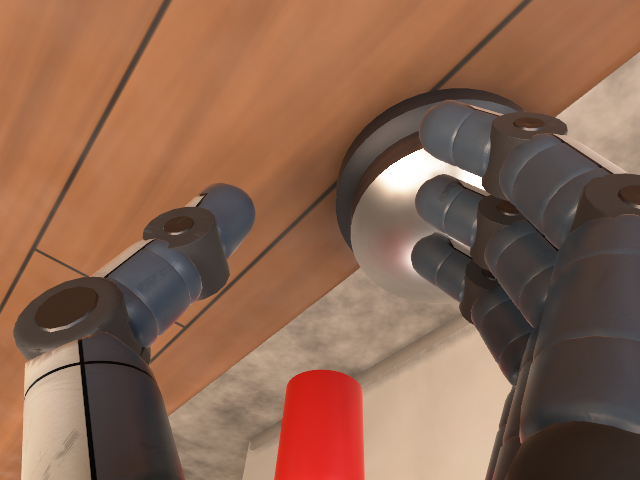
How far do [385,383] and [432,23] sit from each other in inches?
63.31

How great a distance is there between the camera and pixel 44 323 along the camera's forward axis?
0.09 meters

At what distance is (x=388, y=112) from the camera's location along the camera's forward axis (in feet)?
0.58

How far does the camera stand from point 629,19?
0.15 m

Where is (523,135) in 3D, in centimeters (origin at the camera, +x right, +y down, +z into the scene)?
(4.5, -2.3, 9.3)

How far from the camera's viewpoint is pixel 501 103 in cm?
16.4

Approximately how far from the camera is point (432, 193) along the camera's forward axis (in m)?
0.12

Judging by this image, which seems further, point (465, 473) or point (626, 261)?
point (465, 473)

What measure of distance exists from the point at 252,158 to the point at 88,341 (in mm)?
131

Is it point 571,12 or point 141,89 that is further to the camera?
point 141,89

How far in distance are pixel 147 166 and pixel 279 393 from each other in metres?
1.82

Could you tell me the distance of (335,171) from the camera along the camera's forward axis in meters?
0.20

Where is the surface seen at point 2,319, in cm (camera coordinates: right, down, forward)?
(-21.5, 5.4, 28.5)

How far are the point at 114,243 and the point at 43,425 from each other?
18.4cm

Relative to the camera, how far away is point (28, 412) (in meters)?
0.07

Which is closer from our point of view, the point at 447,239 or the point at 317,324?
the point at 447,239

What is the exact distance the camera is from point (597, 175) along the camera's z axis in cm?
7.6

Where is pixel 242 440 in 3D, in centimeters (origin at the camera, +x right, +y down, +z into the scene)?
(-40.0, 103.4, 217.2)

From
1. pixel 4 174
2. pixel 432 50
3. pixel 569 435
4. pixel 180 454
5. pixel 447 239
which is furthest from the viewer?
pixel 180 454

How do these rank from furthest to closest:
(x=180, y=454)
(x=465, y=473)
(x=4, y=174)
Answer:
(x=180, y=454), (x=465, y=473), (x=4, y=174)

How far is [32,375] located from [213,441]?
240.7 centimetres

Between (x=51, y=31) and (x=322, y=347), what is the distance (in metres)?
1.57

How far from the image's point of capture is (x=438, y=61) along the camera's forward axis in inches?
6.55
